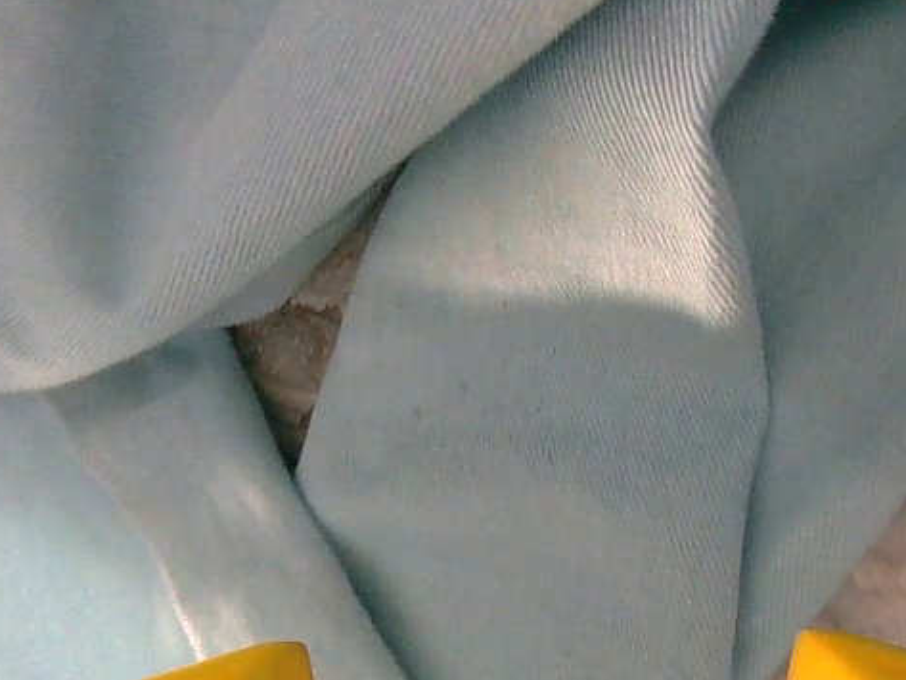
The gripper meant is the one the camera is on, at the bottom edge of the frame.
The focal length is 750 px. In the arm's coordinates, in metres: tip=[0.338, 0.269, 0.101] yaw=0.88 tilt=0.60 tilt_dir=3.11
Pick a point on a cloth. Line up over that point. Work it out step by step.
Cloth: pixel (602, 416)
Going straight down, the gripper lands at: (672, 566)
Offset right in the image: about -0.013 m
Offset up in the image: about 0.030 m
Image right, in the arm's axes = (cos(yaw), sin(yaw)) = (cos(0.88), sin(0.88)) = (0.637, 0.771)
Image up, in the arm's axes = (-sin(yaw), cos(yaw)) = (-0.771, 0.637)
Move = offset right * image right + offset up * image up = -0.013 * (0.637, 0.771) + 0.030 * (-0.771, 0.637) = (-0.031, 0.009) m
Target = tip + move = (0.338, 0.269) + (-0.031, 0.009) = (0.307, 0.278) m
Distance to move = sqrt((-0.031)^2 + 0.009^2) = 0.032 m
Lined up before the move (within 0.02 m)? 0.032 >= 0.02, so no
